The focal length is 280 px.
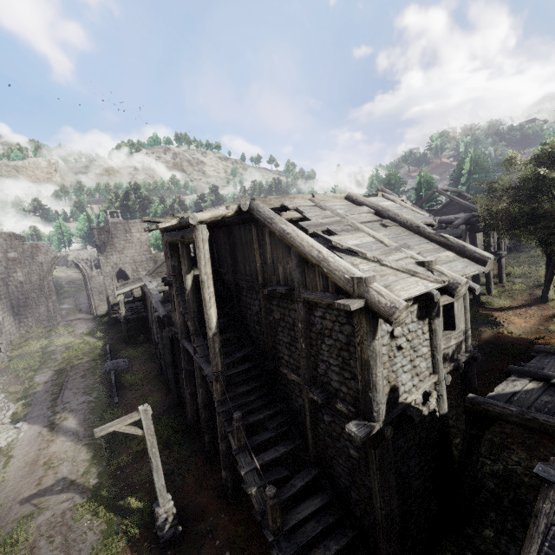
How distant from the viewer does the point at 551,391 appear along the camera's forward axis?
23.2 feet

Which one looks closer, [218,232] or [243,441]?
[243,441]

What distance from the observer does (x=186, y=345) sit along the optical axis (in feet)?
41.9

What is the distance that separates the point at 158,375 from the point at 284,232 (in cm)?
1684

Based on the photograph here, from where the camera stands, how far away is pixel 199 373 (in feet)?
38.5

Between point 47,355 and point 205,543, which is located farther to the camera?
point 47,355

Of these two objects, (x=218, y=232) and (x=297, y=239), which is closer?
(x=297, y=239)

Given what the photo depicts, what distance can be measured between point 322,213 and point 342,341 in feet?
16.0

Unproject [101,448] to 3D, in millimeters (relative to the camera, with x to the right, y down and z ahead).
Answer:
(-8744, 8486, 13750)

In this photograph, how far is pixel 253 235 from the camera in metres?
10.2

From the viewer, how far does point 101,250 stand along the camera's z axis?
38.3 meters

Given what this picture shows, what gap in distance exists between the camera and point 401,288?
21.2ft

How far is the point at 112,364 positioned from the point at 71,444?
810 centimetres

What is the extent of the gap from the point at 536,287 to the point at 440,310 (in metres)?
17.5

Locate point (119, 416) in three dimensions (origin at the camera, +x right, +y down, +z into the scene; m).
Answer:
(-9.11, 8.01, 15.97)

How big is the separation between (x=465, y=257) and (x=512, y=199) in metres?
11.1

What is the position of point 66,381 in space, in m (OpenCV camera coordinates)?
(-15.31, 7.52, 20.12)

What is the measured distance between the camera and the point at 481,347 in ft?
48.0

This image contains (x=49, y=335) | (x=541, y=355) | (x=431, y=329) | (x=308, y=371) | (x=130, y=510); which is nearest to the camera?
(x=431, y=329)

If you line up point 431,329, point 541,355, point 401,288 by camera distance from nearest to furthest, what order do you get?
point 401,288
point 431,329
point 541,355

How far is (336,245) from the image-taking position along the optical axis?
7.63 meters

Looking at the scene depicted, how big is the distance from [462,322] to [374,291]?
4.97 m

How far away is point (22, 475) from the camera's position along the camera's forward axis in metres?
12.5
